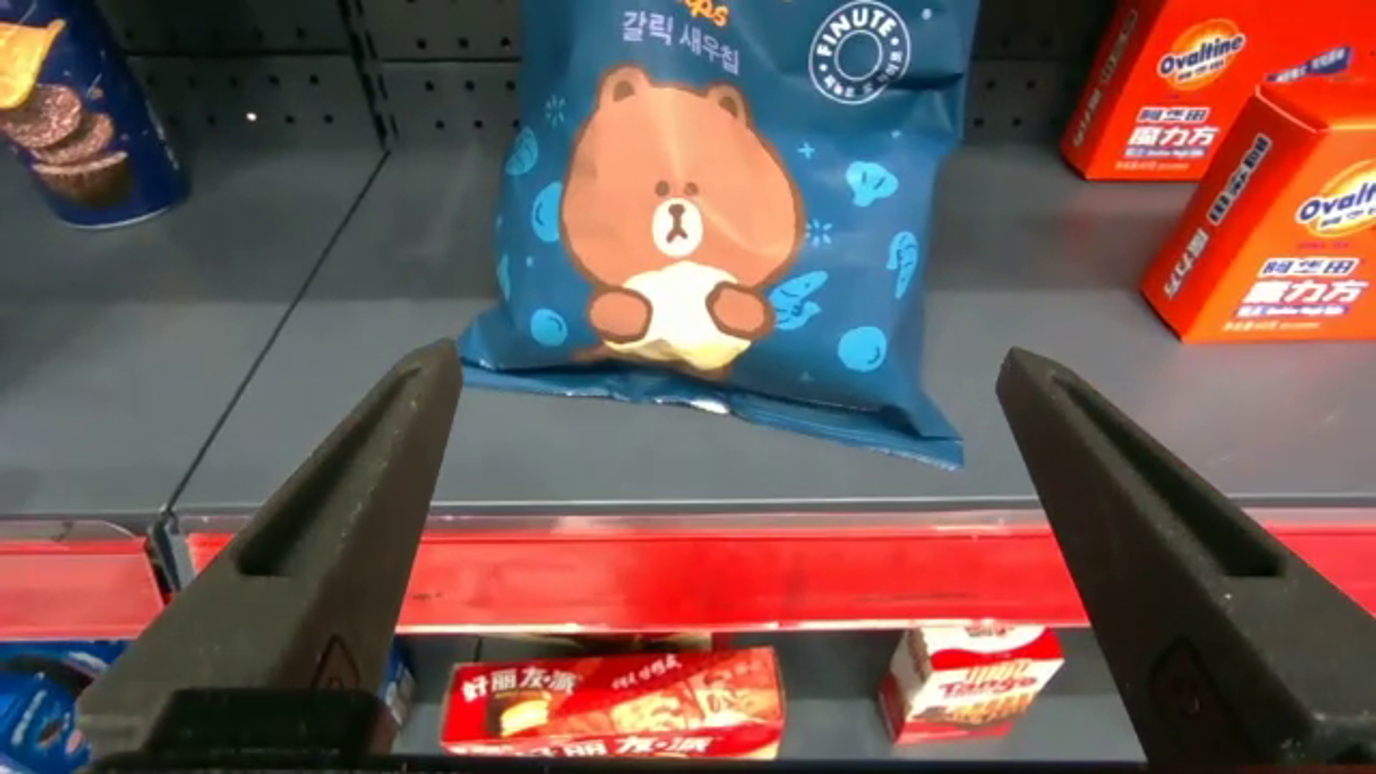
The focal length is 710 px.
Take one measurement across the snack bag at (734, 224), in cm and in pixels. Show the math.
True size ≈ 14.2 cm
Edges: (500, 215), (927, 232)
Size in the image = √((927 − 500)² + (232 − 215)²) = 427 px
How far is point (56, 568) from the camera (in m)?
0.232
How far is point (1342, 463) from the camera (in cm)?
24.6
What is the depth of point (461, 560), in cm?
23.0
